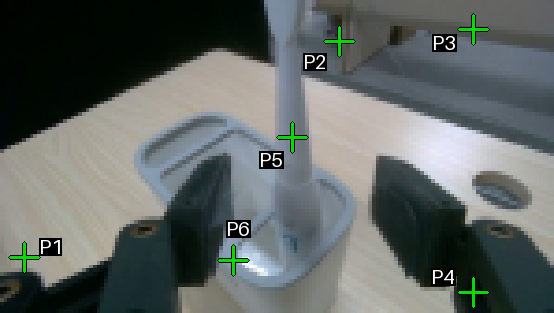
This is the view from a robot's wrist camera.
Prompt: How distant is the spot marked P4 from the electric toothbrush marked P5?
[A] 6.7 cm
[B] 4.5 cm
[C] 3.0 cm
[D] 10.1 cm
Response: A

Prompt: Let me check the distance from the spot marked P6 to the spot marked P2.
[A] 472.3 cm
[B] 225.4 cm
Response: B

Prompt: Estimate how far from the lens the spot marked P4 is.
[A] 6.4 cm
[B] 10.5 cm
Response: A

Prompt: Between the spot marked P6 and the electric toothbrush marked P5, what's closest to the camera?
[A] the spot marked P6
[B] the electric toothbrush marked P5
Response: B

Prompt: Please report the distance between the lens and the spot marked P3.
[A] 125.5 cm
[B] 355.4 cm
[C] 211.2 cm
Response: A

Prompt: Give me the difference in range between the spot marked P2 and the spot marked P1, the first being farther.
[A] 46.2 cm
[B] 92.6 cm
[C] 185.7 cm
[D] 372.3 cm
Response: C

